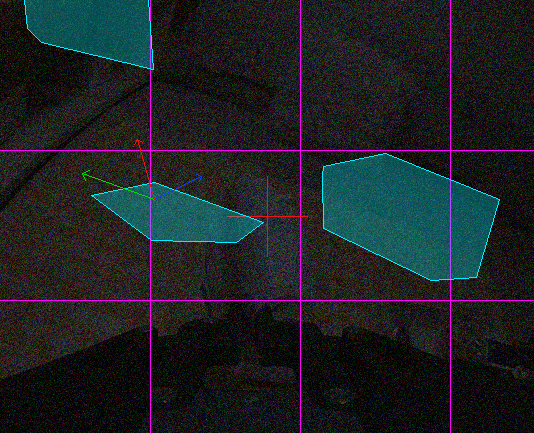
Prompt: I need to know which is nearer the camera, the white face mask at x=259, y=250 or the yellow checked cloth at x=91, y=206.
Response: The white face mask

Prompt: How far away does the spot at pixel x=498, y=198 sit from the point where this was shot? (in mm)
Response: Approximately 972 mm

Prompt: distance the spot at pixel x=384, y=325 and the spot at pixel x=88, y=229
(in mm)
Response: Approximately 414 mm

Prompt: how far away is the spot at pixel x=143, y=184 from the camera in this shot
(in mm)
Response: Approximately 447 mm

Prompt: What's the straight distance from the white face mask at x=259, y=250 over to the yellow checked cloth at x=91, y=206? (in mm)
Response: Approximately 341 mm

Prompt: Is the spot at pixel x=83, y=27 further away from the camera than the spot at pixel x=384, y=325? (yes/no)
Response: Yes

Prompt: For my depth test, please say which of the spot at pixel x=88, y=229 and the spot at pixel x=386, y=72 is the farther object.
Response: The spot at pixel x=386, y=72

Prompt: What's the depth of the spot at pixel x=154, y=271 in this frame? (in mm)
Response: Approximately 341 mm

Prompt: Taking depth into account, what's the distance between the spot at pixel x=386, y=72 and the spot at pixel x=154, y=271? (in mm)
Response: Approximately 757 mm

